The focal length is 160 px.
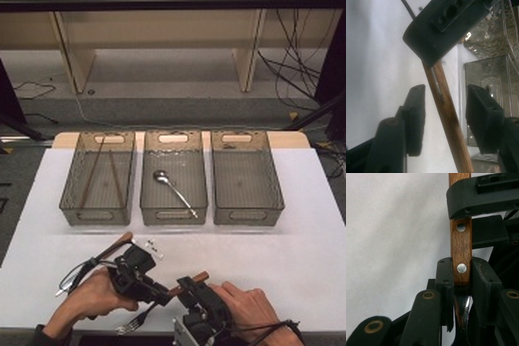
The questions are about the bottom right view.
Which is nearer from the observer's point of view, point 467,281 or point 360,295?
point 467,281

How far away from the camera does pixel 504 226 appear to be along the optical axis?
0.380 feet

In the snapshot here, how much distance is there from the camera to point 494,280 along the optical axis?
69 mm

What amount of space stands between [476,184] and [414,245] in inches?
3.78

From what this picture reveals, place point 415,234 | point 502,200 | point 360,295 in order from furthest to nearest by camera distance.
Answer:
point 415,234
point 360,295
point 502,200

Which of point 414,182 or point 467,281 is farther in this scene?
point 414,182

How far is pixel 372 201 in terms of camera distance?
153mm

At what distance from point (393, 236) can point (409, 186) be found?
59 mm

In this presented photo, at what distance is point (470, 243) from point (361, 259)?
97 mm

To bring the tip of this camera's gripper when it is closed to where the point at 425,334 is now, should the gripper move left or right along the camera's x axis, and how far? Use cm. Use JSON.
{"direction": "left", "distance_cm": 2.3}

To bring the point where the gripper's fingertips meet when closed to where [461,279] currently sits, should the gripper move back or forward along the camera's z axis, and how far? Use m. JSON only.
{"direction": "back", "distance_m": 0.022}

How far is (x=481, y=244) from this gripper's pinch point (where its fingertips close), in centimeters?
2.6

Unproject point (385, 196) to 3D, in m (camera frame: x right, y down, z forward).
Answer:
(-0.046, -0.062, 0.158)

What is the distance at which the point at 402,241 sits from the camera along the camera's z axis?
0.154 metres

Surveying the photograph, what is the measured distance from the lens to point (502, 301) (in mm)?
62

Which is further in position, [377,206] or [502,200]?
[377,206]

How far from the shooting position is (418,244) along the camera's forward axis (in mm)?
158

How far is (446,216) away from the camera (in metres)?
0.174

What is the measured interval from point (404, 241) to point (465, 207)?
9.5cm

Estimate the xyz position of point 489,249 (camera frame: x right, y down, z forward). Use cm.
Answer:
(6.9, -1.2, 18.3)

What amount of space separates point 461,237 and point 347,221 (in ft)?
0.351

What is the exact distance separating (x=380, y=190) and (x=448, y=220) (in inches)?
2.92

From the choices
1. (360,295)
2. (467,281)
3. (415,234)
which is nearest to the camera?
(467,281)

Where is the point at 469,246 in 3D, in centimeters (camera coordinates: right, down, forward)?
(2.1, -0.7, 8.8)

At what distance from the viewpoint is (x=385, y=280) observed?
142 millimetres

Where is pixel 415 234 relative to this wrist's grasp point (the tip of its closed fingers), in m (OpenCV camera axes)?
(-0.038, -0.032, 0.047)

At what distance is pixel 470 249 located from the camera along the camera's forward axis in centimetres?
8.8
